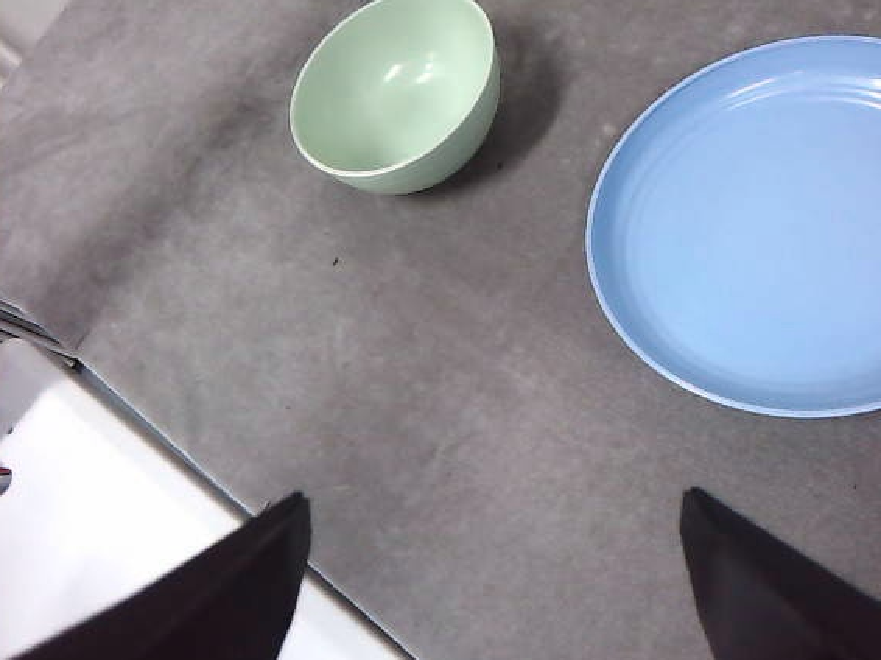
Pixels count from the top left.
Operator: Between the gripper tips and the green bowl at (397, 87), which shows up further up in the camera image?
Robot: The green bowl at (397, 87) is further up in the camera image.
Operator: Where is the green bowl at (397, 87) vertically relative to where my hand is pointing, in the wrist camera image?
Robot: Looks like 6.2 centimetres up.
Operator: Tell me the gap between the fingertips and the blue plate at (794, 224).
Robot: I'd put it at 28.7 centimetres.
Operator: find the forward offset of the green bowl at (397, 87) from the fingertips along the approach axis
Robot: Close to 40.1 centimetres.
